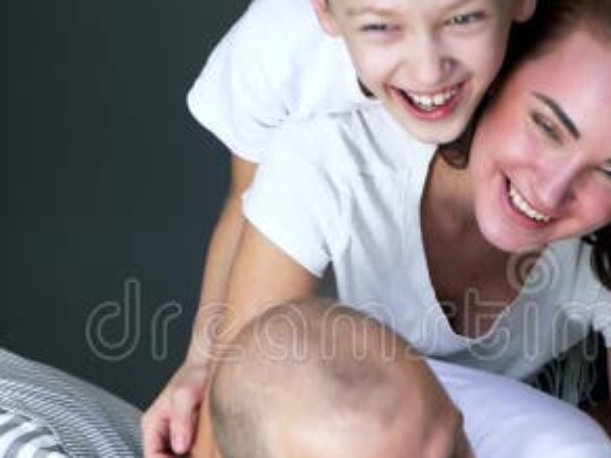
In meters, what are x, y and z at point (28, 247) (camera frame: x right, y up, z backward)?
(-0.65, -0.05, -3.86)

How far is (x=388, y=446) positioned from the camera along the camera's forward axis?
138 centimetres

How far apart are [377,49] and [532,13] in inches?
6.9

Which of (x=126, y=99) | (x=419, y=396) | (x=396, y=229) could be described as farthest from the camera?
(x=126, y=99)

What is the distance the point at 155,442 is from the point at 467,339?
1.18 feet

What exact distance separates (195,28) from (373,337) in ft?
8.02

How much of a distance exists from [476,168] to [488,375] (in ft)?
0.70

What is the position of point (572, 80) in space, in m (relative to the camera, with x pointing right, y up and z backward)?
(0.26, 0.14, -1.58)

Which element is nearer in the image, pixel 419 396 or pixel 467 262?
pixel 419 396

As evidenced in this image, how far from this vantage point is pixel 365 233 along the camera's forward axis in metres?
1.71

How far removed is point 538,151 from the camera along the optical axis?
1.59m

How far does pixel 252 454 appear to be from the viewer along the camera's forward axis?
4.76ft

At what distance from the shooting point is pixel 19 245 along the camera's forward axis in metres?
3.86

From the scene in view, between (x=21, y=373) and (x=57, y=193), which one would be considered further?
(x=57, y=193)

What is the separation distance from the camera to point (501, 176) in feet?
5.33

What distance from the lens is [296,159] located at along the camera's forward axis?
173cm

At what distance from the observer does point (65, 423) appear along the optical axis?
182 centimetres

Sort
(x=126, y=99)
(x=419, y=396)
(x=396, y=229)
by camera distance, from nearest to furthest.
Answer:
(x=419, y=396)
(x=396, y=229)
(x=126, y=99)

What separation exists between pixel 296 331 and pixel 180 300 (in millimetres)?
2430

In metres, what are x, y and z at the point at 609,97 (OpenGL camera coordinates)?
(0.29, 0.13, -1.56)

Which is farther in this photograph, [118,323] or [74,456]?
[118,323]

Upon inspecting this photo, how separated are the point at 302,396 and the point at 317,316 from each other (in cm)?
9

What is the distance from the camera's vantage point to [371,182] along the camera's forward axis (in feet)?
5.65
